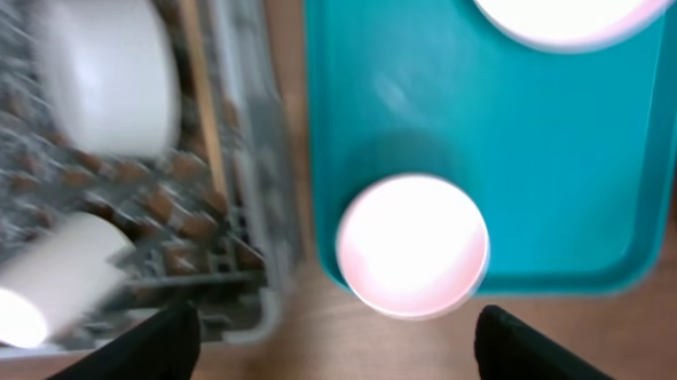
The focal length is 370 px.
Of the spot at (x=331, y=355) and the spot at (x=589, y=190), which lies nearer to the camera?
Should be the spot at (x=589, y=190).

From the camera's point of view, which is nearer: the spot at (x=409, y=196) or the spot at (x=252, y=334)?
It's the spot at (x=252, y=334).

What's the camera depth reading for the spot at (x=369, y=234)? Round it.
Its depth is about 32 centimetres.

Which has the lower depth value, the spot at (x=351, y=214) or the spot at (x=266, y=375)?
Closer: the spot at (x=351, y=214)

